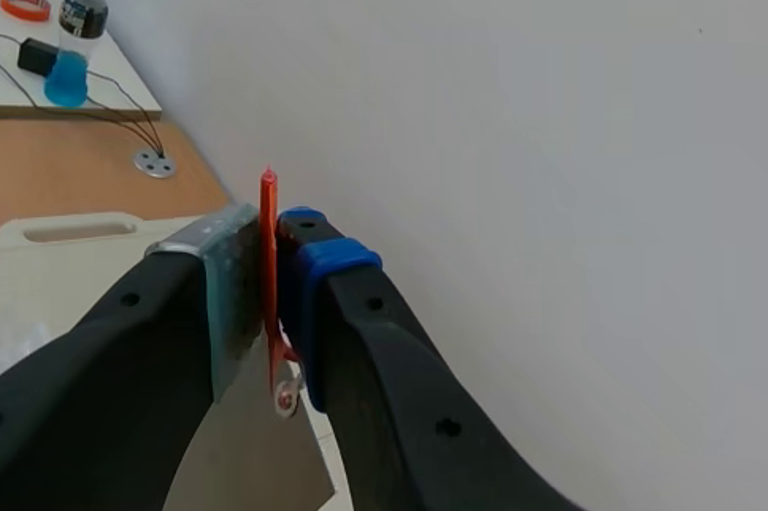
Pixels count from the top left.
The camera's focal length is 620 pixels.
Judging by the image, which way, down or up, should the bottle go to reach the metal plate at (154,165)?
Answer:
down
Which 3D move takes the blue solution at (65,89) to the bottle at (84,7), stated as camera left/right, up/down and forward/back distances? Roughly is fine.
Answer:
right by 69 millimeters, up by 109 millimeters, back by 93 millimeters
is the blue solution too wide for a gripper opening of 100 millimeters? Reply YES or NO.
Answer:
NO
